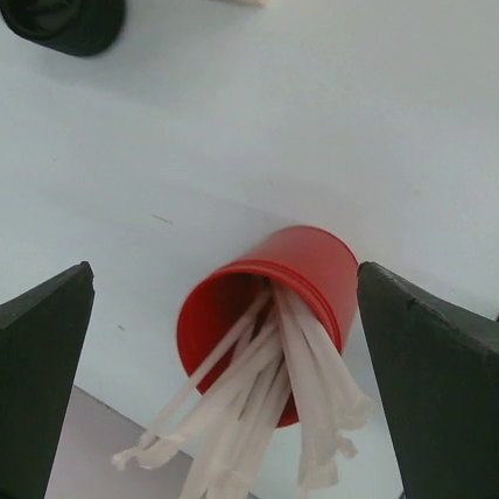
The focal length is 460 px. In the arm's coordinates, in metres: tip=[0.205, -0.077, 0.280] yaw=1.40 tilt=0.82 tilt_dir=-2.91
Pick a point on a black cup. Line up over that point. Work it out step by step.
Black cup: pixel (60, 0)
Spot straight below the gripper: (348, 200)
Error right in the image ~ -0.237 m
Error up in the image ~ 0.175 m
Image right, in the arm's axes = (cos(yaw), sin(yaw)) = (cos(1.40), sin(1.40)) = (0.170, 0.985)
Image up, in the arm's axes = (-sin(yaw), cos(yaw)) = (-0.985, 0.170)
Move = error right * image right + error up * image up = -0.237 * (0.170, 0.985) + 0.175 * (-0.985, 0.170) = (-0.213, -0.204) m
Goal = tip + move = (0.205, -0.077) + (-0.213, -0.204) = (-0.008, -0.281) m
Distance to move = sqrt((-0.213)**2 + (-0.204)**2) = 0.295 m
Already lined up (within 0.02 m)? 0.295 >= 0.02, so no
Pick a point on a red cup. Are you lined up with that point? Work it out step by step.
Red cup: pixel (301, 257)
Spot straight below the gripper: (348, 200)
Error right in the image ~ -0.017 m
Error up in the image ~ -0.031 m
Image right, in the arm's axes = (cos(yaw), sin(yaw)) = (cos(1.40), sin(1.40)) = (0.170, 0.985)
Image up, in the arm's axes = (-sin(yaw), cos(yaw)) = (-0.985, 0.170)
Move = error right * image right + error up * image up = -0.017 * (0.170, 0.985) + (-0.031) * (-0.985, 0.170) = (0.028, -0.022) m
Goal = tip + move = (0.205, -0.077) + (0.028, -0.022) = (0.233, -0.099) m
Distance to move = sqrt(0.028**2 + (-0.022)**2) = 0.036 m
Lined up (within 0.02 m)? 0.036 >= 0.02, so no
